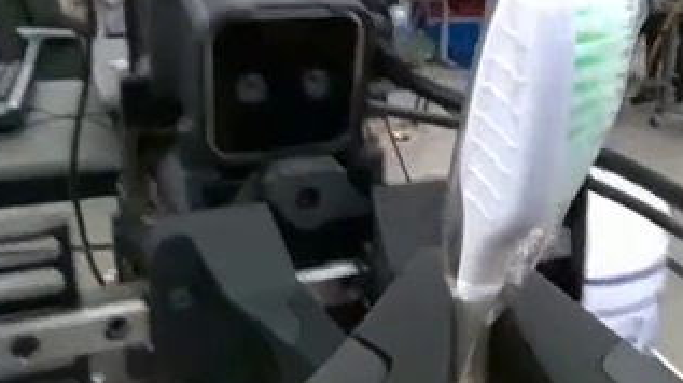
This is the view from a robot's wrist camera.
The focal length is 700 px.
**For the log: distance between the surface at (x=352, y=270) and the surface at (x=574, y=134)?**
about 12.9 centimetres

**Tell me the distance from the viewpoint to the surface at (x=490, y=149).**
about 8.2 centimetres

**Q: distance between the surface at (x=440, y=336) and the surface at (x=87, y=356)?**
about 14.1 centimetres

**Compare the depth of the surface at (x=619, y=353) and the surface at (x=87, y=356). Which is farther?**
the surface at (x=87, y=356)

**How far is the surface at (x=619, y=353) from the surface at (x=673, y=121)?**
about 512.4 centimetres

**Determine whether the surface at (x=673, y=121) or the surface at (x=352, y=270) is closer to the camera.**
the surface at (x=352, y=270)

